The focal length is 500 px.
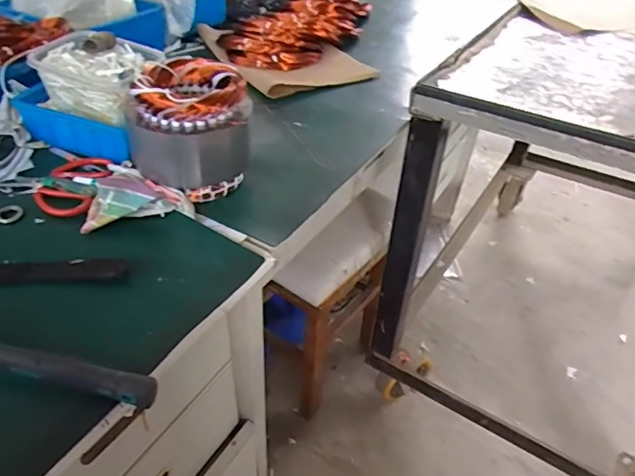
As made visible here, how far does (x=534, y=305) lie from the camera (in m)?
1.53

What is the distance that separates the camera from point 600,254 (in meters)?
1.63

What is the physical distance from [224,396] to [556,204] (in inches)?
58.19

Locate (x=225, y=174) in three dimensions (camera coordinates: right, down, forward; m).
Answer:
(-0.113, -0.077, 0.597)

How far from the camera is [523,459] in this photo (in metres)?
1.10

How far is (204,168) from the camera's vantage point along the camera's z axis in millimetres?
575

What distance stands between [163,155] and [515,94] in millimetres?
497

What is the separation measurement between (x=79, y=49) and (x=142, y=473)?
568 mm

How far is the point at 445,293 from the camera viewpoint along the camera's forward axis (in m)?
1.48

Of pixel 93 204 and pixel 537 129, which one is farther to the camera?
pixel 537 129

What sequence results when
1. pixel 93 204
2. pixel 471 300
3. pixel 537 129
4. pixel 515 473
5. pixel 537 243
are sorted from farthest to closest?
pixel 537 243 > pixel 471 300 > pixel 515 473 > pixel 537 129 > pixel 93 204

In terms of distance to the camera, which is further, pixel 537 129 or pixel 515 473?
pixel 515 473

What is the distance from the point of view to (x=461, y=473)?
109.3cm

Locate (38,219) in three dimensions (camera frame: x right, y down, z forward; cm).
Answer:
(-32.6, -2.2, 55.9)

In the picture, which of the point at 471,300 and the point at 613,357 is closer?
the point at 613,357

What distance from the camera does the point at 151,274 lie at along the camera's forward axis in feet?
1.67

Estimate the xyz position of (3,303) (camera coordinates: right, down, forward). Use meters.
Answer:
(-0.312, 0.065, 0.472)

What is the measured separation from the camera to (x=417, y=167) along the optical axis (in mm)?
785

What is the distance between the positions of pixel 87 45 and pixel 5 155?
18.5 cm

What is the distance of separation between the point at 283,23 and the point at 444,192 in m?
0.83

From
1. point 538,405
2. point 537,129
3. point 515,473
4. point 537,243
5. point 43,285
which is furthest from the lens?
point 537,243

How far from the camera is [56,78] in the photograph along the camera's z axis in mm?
602

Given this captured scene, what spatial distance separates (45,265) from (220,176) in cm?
21.7
